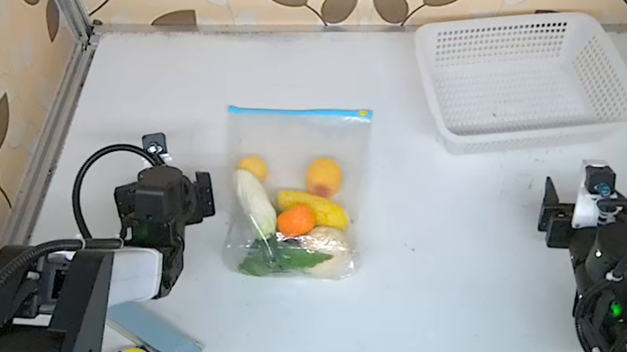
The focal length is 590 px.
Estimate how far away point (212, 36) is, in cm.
122.4
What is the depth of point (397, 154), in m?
1.060
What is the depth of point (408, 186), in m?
0.990
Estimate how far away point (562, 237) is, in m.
0.815
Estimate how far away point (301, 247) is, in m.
0.847
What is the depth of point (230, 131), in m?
1.069
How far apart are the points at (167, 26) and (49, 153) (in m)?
0.348
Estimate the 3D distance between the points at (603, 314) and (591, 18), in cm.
59.8
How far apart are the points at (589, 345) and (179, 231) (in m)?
0.521
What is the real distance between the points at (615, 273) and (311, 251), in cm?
39.1
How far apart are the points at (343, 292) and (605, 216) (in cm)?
38.2
